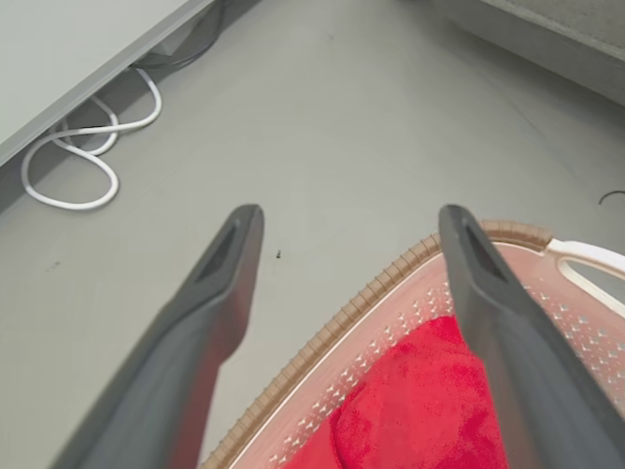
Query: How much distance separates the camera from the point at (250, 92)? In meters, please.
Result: 0.575 m
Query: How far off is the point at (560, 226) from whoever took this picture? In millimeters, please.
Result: 401 mm
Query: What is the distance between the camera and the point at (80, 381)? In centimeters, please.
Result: 46.1 cm
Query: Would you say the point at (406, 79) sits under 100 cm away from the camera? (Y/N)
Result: Y
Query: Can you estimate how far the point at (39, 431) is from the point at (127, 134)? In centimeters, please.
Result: 33.6 cm
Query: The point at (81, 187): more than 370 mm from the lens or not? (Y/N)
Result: Y
